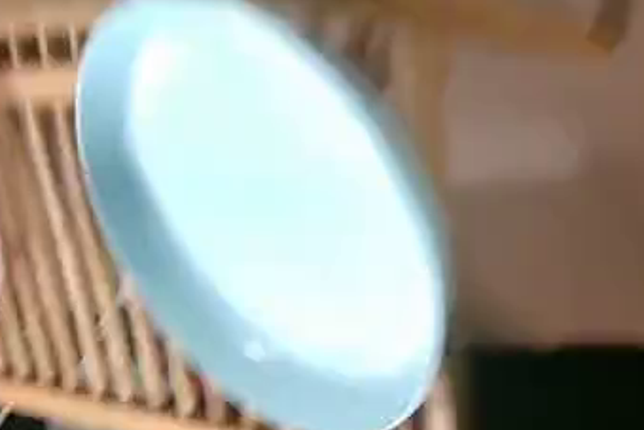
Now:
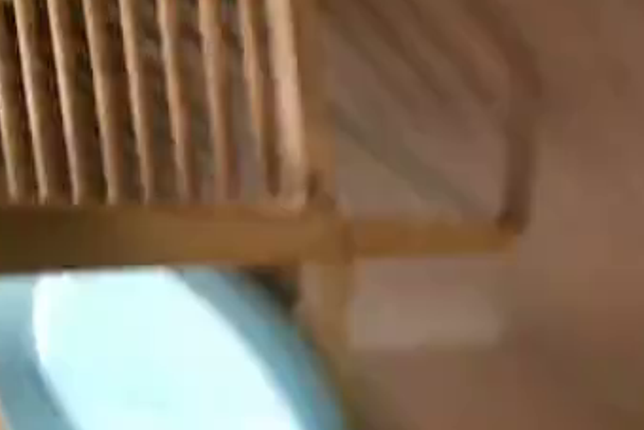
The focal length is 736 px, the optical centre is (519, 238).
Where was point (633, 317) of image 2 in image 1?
out of view
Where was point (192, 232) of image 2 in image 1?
out of view
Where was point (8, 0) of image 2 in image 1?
out of view
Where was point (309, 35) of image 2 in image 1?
out of view
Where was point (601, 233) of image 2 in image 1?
out of view
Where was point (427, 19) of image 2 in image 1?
out of view
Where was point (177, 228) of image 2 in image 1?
out of view
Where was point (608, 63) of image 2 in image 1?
out of view
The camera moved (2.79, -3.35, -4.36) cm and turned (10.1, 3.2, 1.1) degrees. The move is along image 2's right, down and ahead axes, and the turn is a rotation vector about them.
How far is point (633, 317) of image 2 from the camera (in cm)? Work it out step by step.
Same point in image 1: out of view, so can't triangulate
Estimated depth ≈ 52.6 cm
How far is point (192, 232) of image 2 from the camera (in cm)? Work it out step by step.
Same point in image 1: out of view, so can't triangulate
Estimated depth ≈ 21.9 cm
